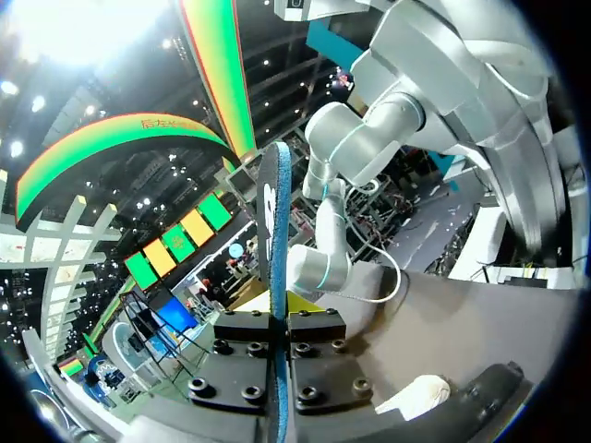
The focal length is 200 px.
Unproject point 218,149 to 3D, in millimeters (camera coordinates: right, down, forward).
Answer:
(-2123, -2153, 5429)

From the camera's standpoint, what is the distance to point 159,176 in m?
4.96

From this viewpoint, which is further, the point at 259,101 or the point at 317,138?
the point at 259,101

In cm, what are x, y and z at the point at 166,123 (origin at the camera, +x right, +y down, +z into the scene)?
(-295.0, -236.8, 364.7)

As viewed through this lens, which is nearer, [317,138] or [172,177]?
[317,138]

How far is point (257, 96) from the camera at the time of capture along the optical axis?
513.7cm

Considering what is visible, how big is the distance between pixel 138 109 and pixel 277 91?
14.184 ft

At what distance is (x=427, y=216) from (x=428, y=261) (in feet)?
3.01

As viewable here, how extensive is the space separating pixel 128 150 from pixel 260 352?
482.3 cm

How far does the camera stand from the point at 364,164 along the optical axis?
352 mm

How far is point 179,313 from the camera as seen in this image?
226.49 inches

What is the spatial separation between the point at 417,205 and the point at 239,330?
322.7 centimetres

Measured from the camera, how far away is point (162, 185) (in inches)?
210.59

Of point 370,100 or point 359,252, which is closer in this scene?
point 370,100

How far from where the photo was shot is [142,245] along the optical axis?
19.604ft

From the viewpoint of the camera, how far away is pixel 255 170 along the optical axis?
7.843ft

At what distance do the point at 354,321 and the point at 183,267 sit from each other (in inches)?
279.80

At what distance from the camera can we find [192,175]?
619.2 centimetres

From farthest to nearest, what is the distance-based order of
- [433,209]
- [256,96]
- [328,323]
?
[256,96] → [433,209] → [328,323]

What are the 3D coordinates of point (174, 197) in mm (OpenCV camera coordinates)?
(-4172, -829, 6268)

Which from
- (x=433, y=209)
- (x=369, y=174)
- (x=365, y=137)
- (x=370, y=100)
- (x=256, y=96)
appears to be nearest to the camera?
(x=365, y=137)

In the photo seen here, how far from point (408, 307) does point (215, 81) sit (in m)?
5.07

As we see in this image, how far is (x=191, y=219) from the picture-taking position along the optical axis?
6641 mm
